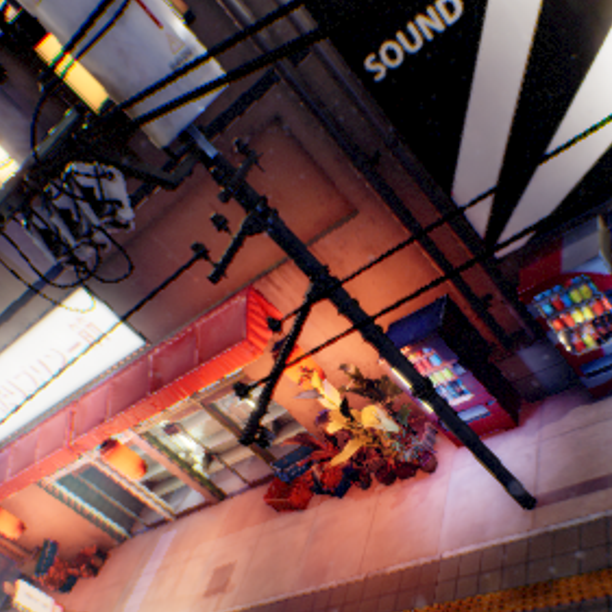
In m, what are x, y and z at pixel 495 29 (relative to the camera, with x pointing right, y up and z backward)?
(2.03, 2.83, -7.65)

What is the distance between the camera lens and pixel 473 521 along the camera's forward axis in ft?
30.1

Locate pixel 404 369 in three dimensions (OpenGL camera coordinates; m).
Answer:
(1.13, -0.75, -7.78)

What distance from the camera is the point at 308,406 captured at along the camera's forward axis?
40.4 ft

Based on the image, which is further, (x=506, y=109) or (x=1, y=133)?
(x=506, y=109)

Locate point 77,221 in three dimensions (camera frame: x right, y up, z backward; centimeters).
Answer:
(-164, 57, -542)

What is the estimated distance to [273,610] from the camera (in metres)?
10.9

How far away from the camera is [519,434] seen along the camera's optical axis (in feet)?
32.3

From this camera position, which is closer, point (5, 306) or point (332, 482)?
point (332, 482)

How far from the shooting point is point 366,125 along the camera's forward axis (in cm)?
854

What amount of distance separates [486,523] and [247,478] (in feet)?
24.1

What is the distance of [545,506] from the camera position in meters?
8.45

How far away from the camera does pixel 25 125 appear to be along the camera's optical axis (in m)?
6.17

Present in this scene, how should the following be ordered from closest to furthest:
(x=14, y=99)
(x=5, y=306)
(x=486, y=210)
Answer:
1. (x=14, y=99)
2. (x=486, y=210)
3. (x=5, y=306)

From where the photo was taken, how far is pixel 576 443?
8.91m

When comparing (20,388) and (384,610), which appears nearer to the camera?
(384,610)

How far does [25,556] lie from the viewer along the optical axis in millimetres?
18823

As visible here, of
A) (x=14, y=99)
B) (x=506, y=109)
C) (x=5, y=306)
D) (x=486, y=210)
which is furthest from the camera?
(x=5, y=306)

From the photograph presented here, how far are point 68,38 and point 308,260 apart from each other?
285cm

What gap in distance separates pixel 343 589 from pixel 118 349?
607 centimetres

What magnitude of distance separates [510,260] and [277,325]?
4.23m

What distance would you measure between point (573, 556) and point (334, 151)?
5796 millimetres

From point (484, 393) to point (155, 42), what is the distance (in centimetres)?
640
